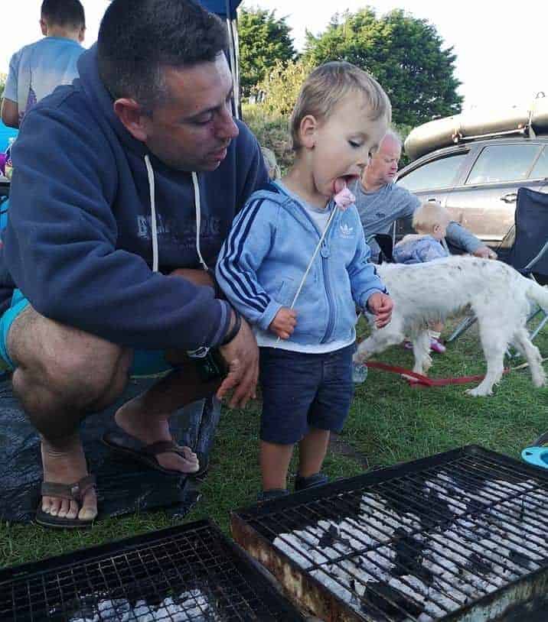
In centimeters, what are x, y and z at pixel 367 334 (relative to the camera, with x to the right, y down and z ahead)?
(85, 21, 518)

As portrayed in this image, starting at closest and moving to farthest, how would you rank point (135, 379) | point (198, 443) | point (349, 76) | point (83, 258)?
point (83, 258), point (349, 76), point (198, 443), point (135, 379)

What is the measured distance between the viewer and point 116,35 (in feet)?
5.67

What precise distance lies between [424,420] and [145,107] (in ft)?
7.65

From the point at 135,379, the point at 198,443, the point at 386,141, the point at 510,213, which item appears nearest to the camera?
the point at 198,443

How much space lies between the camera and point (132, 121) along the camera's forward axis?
1814mm

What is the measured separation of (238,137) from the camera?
229 centimetres

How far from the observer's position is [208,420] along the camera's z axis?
2838 millimetres

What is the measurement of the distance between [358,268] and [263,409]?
681 mm

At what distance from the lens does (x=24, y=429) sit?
2.71 m

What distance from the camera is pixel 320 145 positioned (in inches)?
79.9

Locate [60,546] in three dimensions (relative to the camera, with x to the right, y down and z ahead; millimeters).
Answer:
(-710, 787, 1914)

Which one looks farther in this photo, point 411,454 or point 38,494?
point 411,454

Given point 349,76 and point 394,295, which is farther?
point 394,295

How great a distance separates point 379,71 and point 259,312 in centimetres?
3692

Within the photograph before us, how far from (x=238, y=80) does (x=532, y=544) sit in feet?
17.2

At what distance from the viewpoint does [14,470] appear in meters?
2.35

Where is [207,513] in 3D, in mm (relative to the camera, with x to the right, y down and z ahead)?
(-251, 770, 2178)

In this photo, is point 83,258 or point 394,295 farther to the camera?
point 394,295

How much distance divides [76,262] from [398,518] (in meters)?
1.15

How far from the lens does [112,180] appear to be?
73.2 inches

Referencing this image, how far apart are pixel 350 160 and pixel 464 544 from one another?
126 centimetres

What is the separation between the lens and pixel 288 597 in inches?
52.9
